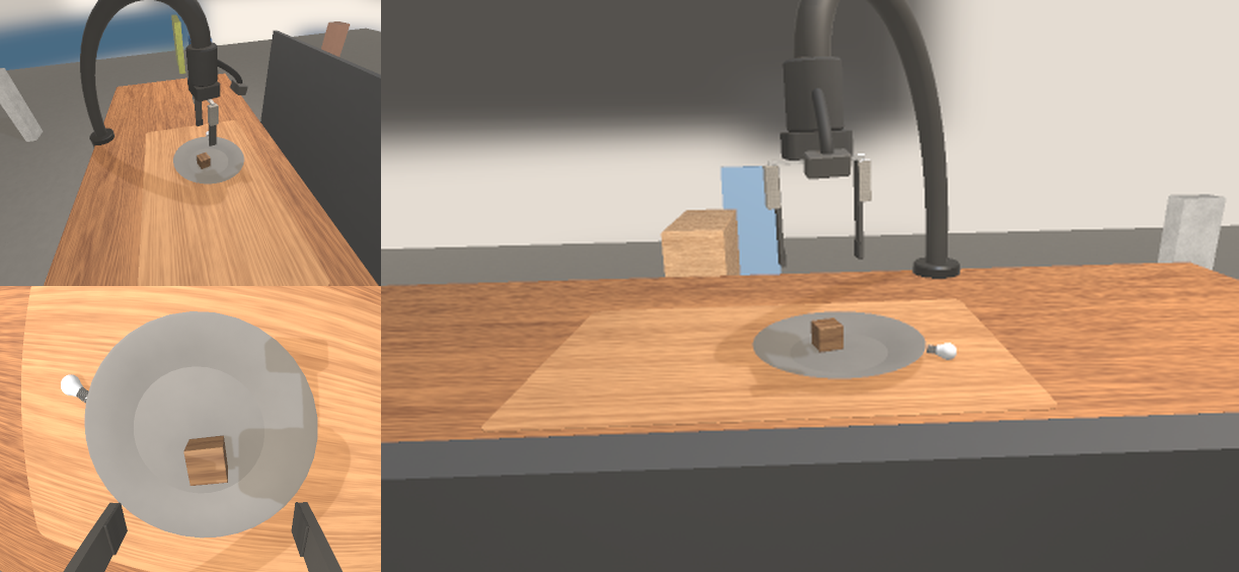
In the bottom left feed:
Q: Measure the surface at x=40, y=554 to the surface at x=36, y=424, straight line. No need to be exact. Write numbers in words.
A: twenty-three centimetres
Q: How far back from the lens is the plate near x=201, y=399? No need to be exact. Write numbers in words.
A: twenty-three centimetres
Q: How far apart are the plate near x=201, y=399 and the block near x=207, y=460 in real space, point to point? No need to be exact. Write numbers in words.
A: six centimetres
